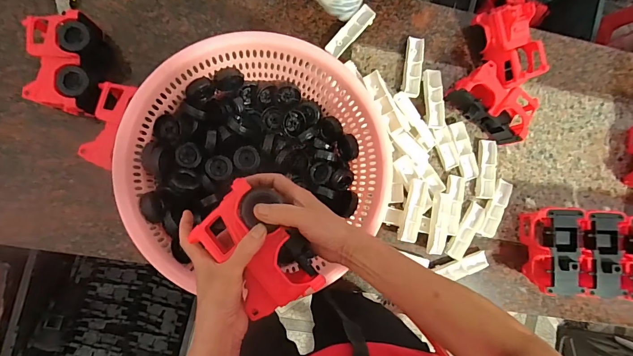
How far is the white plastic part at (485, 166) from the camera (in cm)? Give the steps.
Edges: (488, 140), (484, 199)
Real size ≈ 11.8 cm
Apparent size = sqrt((488 - 484)^2 + (199 - 140)^2) = 59 px
Focal length ≈ 340 px
Distance from the camera = focal length * real size / apparent size = 340 * 11.8 / 59 = 68.0 cm
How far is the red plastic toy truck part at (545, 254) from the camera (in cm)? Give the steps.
Edges: (550, 207), (550, 294)
Real size ≈ 16.4 cm
Apparent size = 294 - 207 = 87 px
Distance from the camera = focal length * real size / apparent size = 340 * 16.4 / 87 = 64.1 cm
